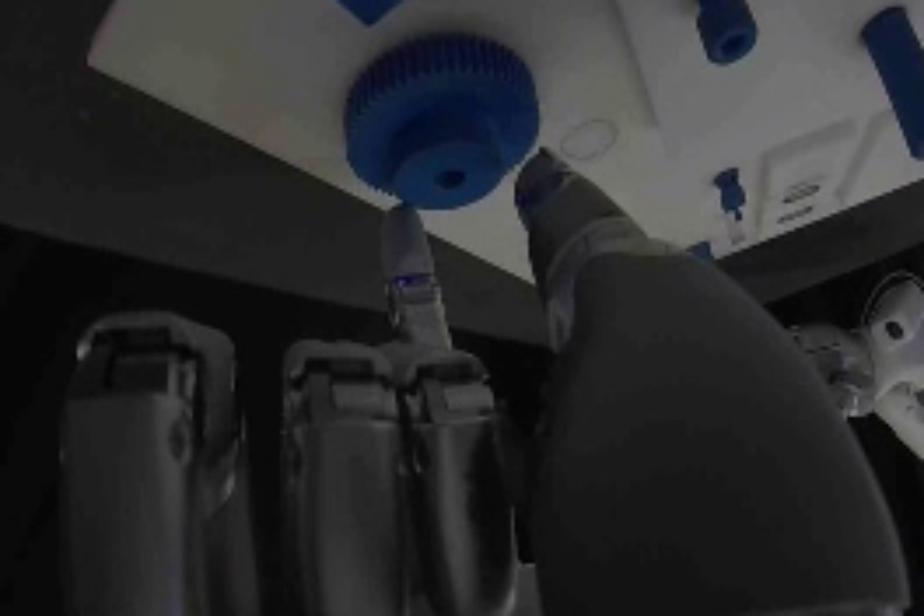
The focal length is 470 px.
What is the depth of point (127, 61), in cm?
8.9
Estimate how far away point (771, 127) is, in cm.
19.6
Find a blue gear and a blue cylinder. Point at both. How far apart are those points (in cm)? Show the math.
Blue gear: pixel (435, 120), depth ~ 12.3 cm
Blue cylinder: pixel (726, 26), depth ~ 9.2 cm
Difference in the image plane ~ 7.0 cm
Depth difference = 12.3 - 9.2 = 3.1 cm
Distance = sqrt(difference in the image plane**2 + depth difference**2) = sqrt(7.0**2 + 3.1**2) = 7.7 cm
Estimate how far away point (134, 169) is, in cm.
13.0
